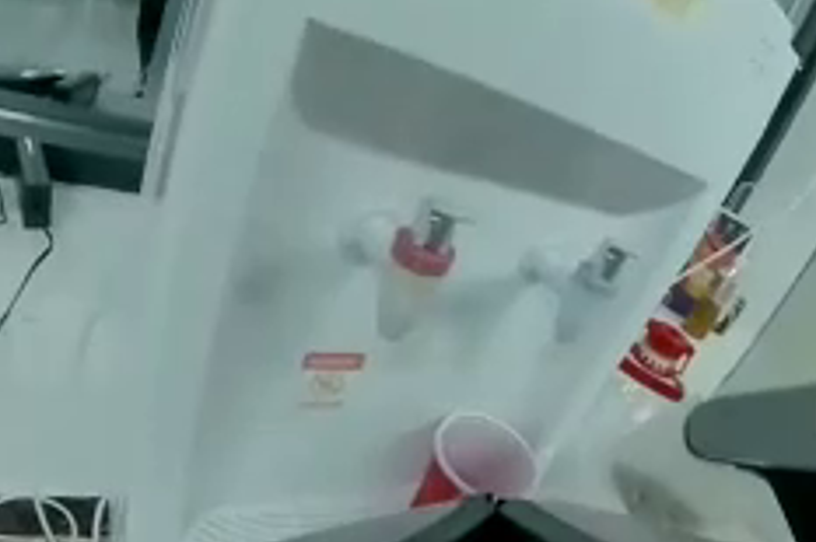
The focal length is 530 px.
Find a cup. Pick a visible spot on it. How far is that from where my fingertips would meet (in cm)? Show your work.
Where the fingertips would meet: at (521, 497), depth ≈ 11.0 cm
Cup: at (478, 459), depth ≈ 35.3 cm
Forward = object depth - fingertip depth = 35.3 - 11.0 = 24.3 cm
Right of the fingertips ≈ -1.3 cm
Down from the fingertips ≈ 8.9 cm
Distance = √(forward² + right² + down²) = √(24.3² + (-1.3)² + 8.9²) = 25.9 cm
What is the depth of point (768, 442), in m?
0.194
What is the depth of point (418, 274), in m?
0.205
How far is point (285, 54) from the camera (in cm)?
15.3
